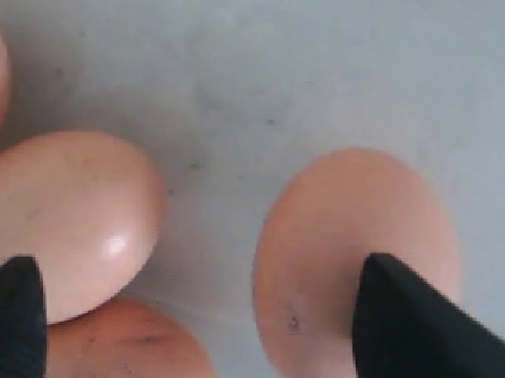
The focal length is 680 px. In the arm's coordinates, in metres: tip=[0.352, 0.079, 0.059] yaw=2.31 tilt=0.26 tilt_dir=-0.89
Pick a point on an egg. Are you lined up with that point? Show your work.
Egg: pixel (359, 202)
Going straight down, the gripper lands at: (259, 168)
Gap right in the image: about 0.026 m
Gap up in the image: about 0.013 m, ignoring height (the point only appears below the landing spot because of the viewpoint)
Image right, in the arm's axes = (cos(yaw), sin(yaw)) = (cos(2.31), sin(2.31)) = (-0.674, 0.739)
Image up, in the arm's axes = (-sin(yaw), cos(yaw)) = (-0.739, -0.674)
Move = gap right * image right + gap up * image up = 0.026 * (-0.674, 0.739) + 0.013 * (-0.739, -0.674) = (-0.027, 0.010) m
New position = tip + move = (0.352, 0.079) + (-0.027, 0.010) = (0.325, 0.089) m
Distance to move = sqrt((-0.027)^2 + 0.010^2) = 0.029 m
Lined up (within 0.02 m)? 0.029 >= 0.02, so no
